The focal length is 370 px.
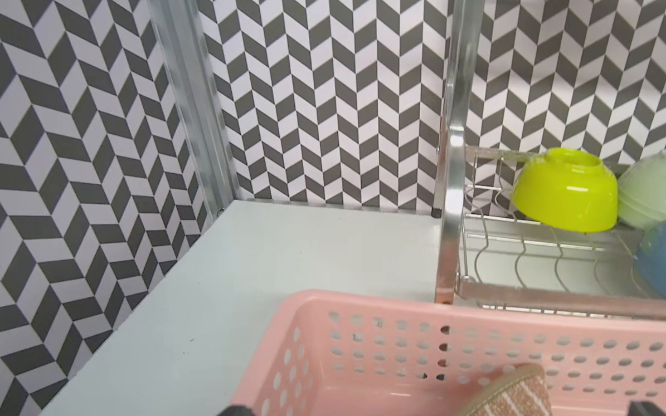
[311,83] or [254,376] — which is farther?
[311,83]

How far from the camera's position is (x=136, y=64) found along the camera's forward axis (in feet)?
1.370

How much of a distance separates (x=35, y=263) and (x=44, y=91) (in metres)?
0.128

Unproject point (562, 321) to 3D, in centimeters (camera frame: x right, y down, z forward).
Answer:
(14.2, 6.6, 21.4)

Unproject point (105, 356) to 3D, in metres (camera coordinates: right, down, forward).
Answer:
(-0.174, 0.108, 0.336)

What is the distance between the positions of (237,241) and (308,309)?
0.738 feet

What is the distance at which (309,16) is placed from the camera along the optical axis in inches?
16.15

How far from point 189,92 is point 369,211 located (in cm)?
25.6

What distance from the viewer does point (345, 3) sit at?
1.291ft

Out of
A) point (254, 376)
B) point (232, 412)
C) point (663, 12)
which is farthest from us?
point (663, 12)

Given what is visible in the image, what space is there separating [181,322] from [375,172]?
0.864 feet

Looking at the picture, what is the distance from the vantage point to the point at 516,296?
0.220 m

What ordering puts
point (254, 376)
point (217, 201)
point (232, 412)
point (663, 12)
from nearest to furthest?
point (232, 412)
point (254, 376)
point (663, 12)
point (217, 201)

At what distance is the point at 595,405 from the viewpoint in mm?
239

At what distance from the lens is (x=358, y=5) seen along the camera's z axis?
391mm

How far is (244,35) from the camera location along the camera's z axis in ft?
1.446

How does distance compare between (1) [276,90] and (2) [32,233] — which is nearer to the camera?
(2) [32,233]

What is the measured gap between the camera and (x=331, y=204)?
52.7 cm

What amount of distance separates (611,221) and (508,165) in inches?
5.33

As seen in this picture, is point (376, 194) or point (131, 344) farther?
point (376, 194)

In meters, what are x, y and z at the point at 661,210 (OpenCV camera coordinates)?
(0.320, 0.003, 0.317)

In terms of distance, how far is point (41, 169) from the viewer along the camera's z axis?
34.1 centimetres
